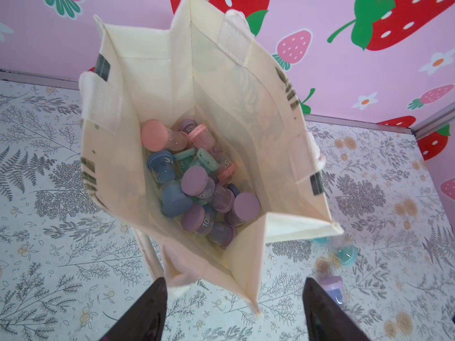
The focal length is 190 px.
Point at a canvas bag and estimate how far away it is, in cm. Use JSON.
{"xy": [197, 70], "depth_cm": 27.2}
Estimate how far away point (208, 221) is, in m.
0.302
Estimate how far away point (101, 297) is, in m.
0.303
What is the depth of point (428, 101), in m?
0.524
